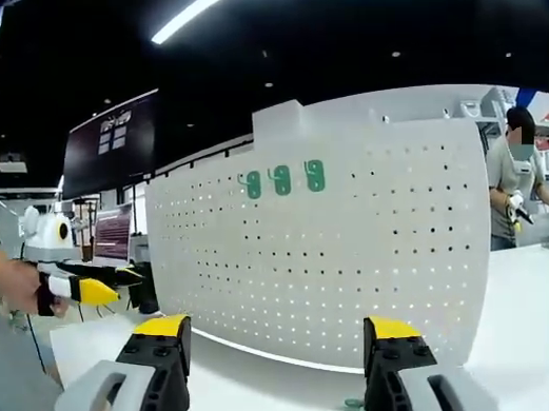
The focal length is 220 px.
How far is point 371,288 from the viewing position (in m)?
0.268

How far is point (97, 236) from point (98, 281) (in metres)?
0.891

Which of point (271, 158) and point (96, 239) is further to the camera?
point (96, 239)

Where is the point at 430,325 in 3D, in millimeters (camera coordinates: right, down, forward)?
(219, 164, 221)

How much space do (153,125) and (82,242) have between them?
504.0 cm

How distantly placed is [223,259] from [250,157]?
0.189 metres

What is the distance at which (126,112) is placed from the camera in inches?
26.64

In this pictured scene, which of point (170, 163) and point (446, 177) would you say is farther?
point (170, 163)

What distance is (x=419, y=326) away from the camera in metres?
0.228

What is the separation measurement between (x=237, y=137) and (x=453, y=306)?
12.824 ft

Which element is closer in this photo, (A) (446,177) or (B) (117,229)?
(A) (446,177)

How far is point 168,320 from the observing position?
0.297 ft

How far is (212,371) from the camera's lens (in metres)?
0.298

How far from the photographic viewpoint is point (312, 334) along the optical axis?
308 millimetres

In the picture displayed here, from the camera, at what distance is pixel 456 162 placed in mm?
211

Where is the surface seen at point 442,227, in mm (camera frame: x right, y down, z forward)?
(212, 25, 223)

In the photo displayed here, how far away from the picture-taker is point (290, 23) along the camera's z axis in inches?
66.70
